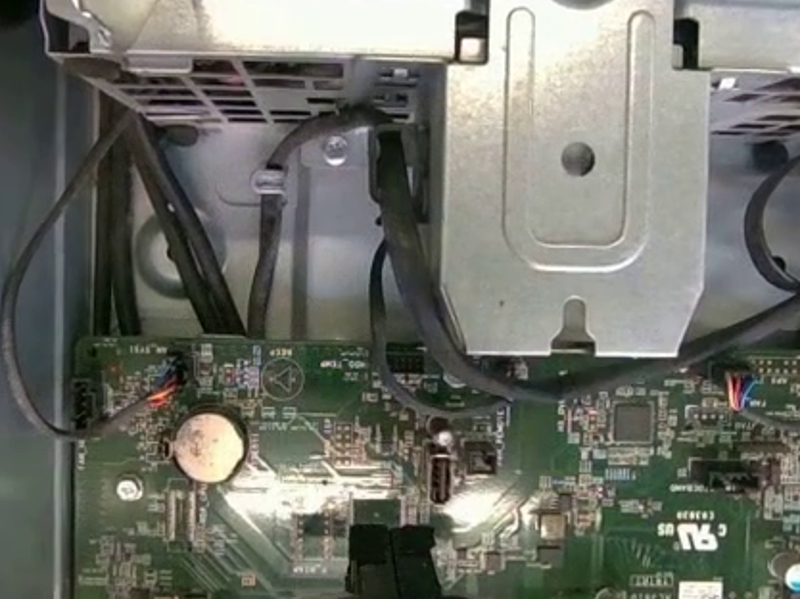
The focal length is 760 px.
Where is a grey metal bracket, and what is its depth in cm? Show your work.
Location: (570, 143)
Endpoints: (434, 121), (706, 121)
Size in the image = 706 − 434 = 272 px
Actual size ≈ 4.9 cm
Distance from the camera = focal length × actual size / size in the image = 760 × 4.9 / 272 = 13.7 cm
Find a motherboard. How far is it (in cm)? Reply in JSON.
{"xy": [643, 503], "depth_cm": 22.2}
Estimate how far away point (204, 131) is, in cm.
23.4
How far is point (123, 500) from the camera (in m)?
0.22
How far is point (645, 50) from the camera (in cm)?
13.6
